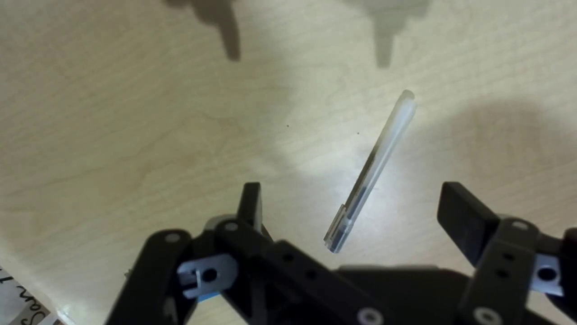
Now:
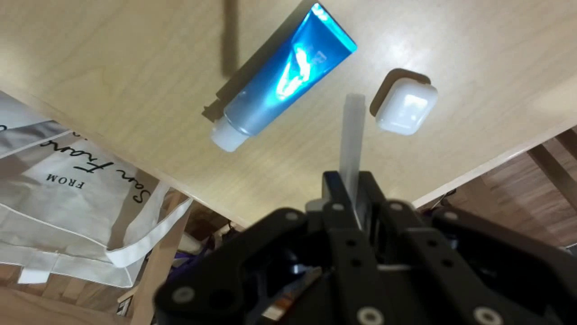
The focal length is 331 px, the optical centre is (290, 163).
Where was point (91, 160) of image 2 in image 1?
out of view
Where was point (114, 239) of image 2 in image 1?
out of view
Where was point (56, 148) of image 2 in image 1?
out of view
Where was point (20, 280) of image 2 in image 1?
out of view
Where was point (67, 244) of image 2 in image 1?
out of view
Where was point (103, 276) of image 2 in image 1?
out of view
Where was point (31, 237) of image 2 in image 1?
out of view
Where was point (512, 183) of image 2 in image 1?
out of view
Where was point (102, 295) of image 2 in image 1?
out of view
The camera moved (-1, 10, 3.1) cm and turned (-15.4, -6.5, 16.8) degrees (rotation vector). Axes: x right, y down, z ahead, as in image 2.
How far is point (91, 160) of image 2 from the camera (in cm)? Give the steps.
Match in image 1: out of view, so can't triangulate
Depth ≈ 40.3 cm
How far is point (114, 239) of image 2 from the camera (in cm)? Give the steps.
Match in image 1: out of view, so can't triangulate
Depth ≈ 38.4 cm
